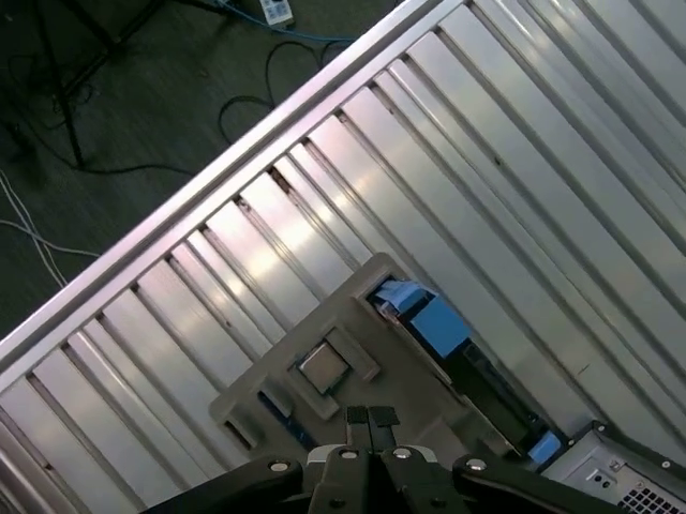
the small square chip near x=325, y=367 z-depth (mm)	358
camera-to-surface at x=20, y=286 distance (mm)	1203
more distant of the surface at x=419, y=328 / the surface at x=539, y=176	surface at x=539, y=176
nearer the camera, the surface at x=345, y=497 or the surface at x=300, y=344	surface at x=345, y=497
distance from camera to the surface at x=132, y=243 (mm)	375
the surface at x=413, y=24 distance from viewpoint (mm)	389
